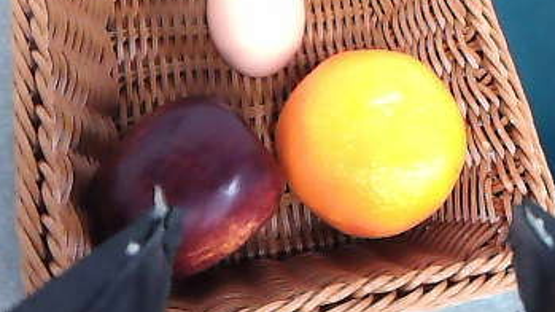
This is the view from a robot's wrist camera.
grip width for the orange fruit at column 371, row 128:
7.3 cm
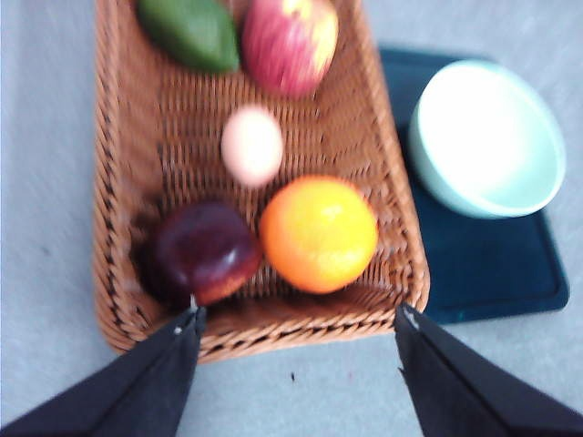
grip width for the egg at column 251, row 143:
4.2 cm
